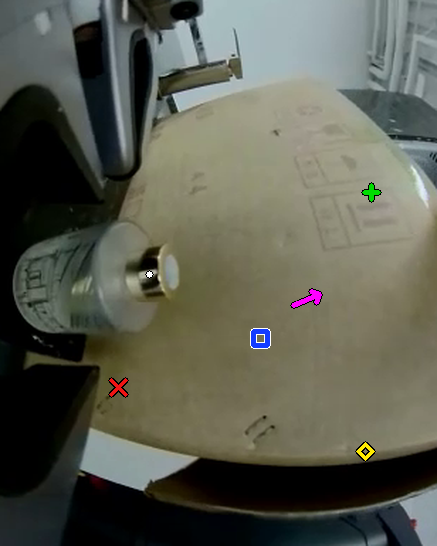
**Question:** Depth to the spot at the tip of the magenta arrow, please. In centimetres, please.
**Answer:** Roughly 13.4 cm

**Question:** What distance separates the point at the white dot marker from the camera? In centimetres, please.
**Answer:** Roughly 9.3 cm

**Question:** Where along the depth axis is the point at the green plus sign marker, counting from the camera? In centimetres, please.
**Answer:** Roughly 15.0 cm

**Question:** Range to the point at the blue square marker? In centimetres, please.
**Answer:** Roughly 13.5 cm

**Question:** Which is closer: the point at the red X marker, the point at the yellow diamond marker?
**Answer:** The point at the yellow diamond marker

